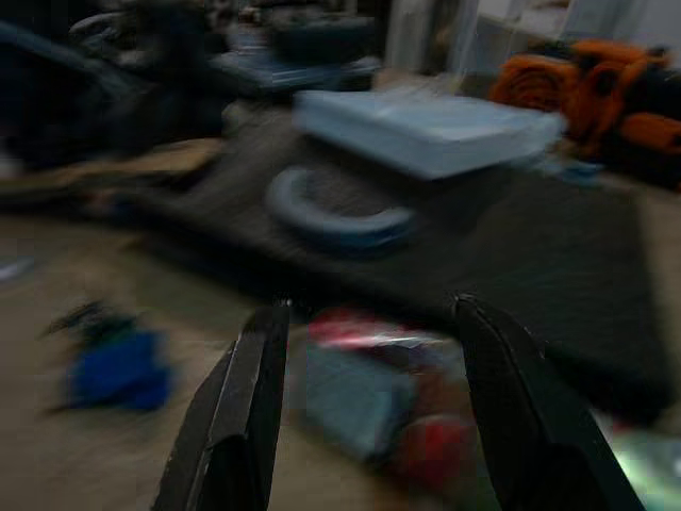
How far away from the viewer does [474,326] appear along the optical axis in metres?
0.096

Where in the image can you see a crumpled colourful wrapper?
(434, 445)

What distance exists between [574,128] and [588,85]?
4.1 cm

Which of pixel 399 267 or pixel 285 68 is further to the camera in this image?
pixel 285 68

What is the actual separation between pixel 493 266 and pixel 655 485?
104 mm

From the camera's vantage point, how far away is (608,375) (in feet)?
0.558

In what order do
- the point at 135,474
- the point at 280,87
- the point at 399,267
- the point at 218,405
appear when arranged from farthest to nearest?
1. the point at 280,87
2. the point at 399,267
3. the point at 135,474
4. the point at 218,405

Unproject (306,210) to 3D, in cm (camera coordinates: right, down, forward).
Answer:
(-1.8, -2.1, 23.5)

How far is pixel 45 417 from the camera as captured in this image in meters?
0.171

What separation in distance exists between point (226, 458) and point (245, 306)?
0.565 ft

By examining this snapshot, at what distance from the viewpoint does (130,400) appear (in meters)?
0.178

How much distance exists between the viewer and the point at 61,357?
7.58 inches

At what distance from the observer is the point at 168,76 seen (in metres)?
0.298

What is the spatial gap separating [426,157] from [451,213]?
38 millimetres

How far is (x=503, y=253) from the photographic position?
0.226m

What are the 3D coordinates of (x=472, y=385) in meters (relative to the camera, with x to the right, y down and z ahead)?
(0.030, 0.031, 0.097)

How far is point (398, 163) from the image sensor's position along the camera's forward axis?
27.4 cm
